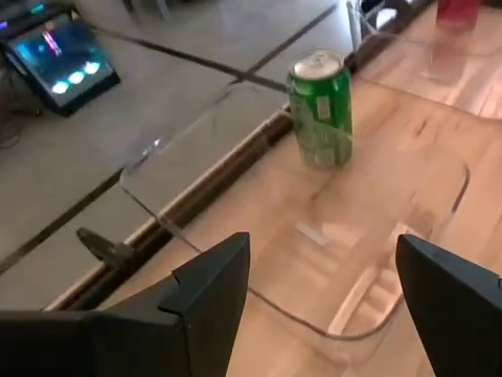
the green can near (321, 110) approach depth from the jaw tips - 25.2cm.
